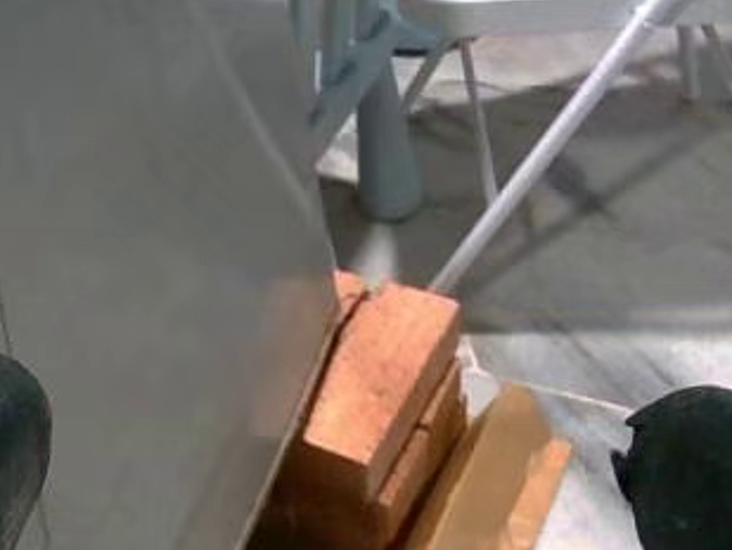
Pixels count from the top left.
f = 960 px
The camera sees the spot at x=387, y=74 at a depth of 109 centimetres.
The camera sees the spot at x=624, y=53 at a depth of 88 centimetres.
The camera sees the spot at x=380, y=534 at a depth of 85 centimetres.
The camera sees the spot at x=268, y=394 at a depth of 74 centimetres.
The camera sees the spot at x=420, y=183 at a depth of 120 centimetres.
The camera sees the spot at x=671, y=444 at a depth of 10 centimetres.
